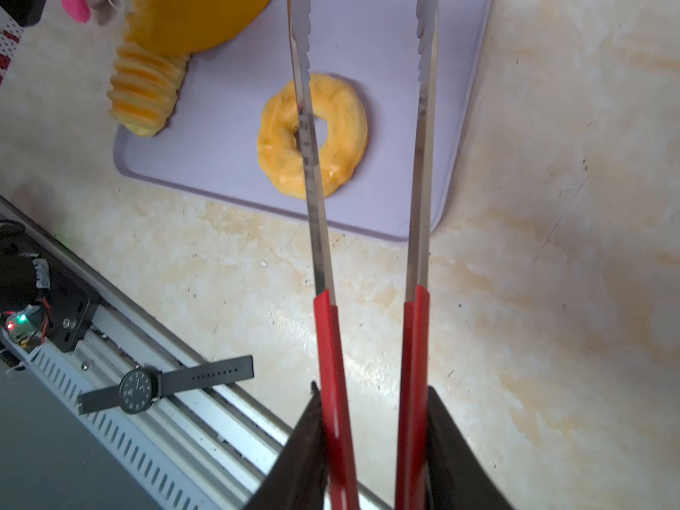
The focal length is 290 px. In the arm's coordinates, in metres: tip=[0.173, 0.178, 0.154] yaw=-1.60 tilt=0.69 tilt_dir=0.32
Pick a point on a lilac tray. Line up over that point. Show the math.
Lilac tray: pixel (199, 158)
Spot straight below the gripper: (370, 412)
Error right in the picture ≈ -0.227 m
Error up in the picture ≈ 0.177 m
Picture right, in the arm's axes = (cos(yaw), sin(yaw)) = (cos(-1.60), sin(-1.60)) = (-0.029, -1.000)
Picture up, in the arm's axes = (-sin(yaw), cos(yaw)) = (1.000, -0.029)
Move = error right * picture right + error up * picture up = -0.227 * (-0.029, -1.000) + 0.177 * (1.000, -0.029) = (0.184, 0.222) m
Goal = tip + move = (0.173, 0.178) + (0.184, 0.222) = (0.357, 0.400) m
Distance to move = sqrt(0.184^2 + 0.222^2) = 0.288 m
Lined up already (within 0.02 m)? 0.288 >= 0.02, so no
